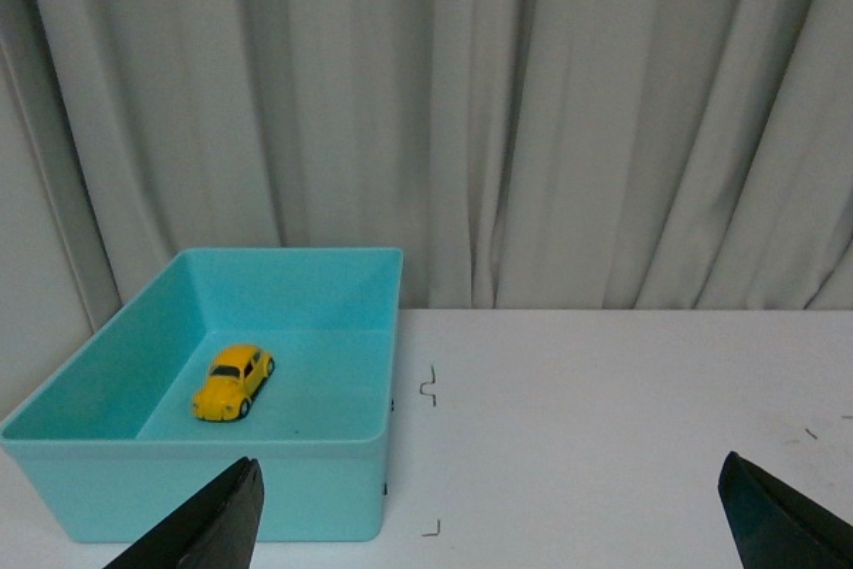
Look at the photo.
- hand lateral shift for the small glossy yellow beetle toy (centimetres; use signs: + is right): -17.9
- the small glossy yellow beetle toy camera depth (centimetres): 48.9
